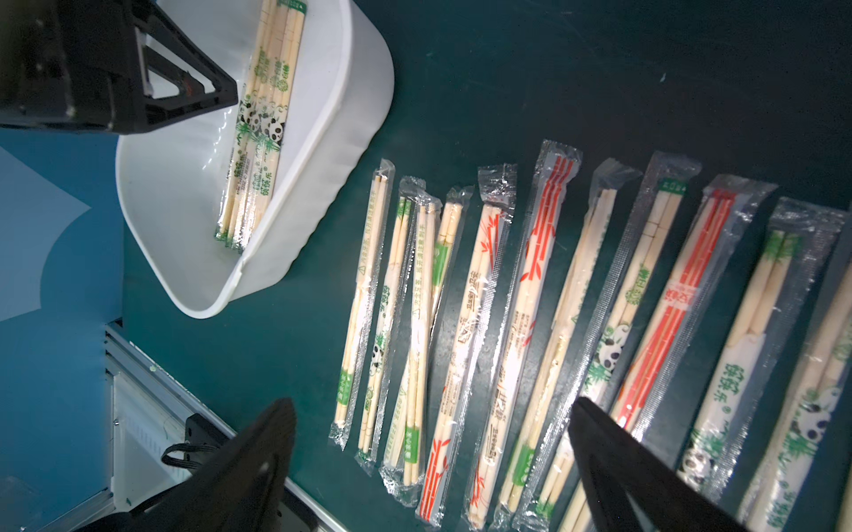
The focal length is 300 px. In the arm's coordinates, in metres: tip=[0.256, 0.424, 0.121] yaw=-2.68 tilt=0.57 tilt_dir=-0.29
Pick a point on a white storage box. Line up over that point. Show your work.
White storage box: pixel (173, 161)
Where the gripper would land: (497, 325)
Error right in the image ≈ -0.275 m
Error up in the image ≈ 0.109 m
Image right, in the arm's axes = (cos(yaw), sin(yaw)) = (cos(-2.68), sin(-2.68)) = (-0.895, -0.445)
Image up, in the arm's axes = (-sin(yaw), cos(yaw)) = (0.445, -0.895)
Move = error right × image right + error up × image up = -0.275 × (-0.895, -0.445) + 0.109 × (0.445, -0.895) = (0.295, 0.025) m
New position = tip + move = (0.256, 0.424) + (0.295, 0.025) = (0.551, 0.449) m
Length of the move = √(0.295² + 0.025²) = 0.296 m
Lined up already (within 0.02 m)? 0.296 ≥ 0.02, so no
